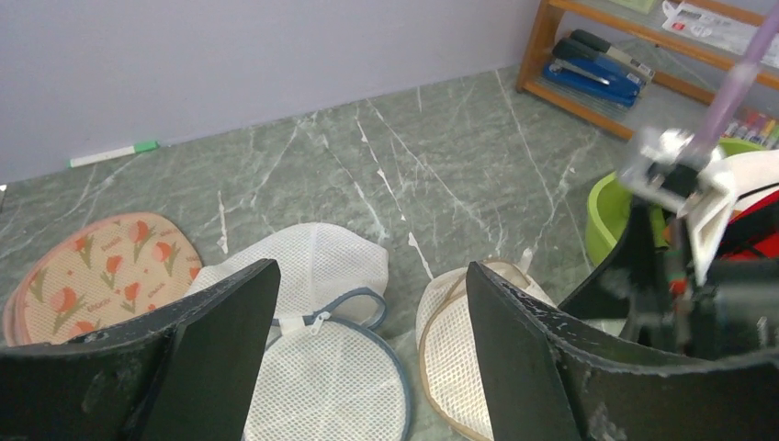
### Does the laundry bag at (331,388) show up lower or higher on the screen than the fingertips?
In the shot, the laundry bag at (331,388) appears lower than the fingertips.

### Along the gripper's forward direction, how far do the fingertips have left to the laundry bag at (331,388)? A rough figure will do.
4 cm along the approach axis.

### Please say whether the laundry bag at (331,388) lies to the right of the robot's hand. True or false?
false

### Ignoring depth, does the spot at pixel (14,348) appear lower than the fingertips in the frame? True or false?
True.

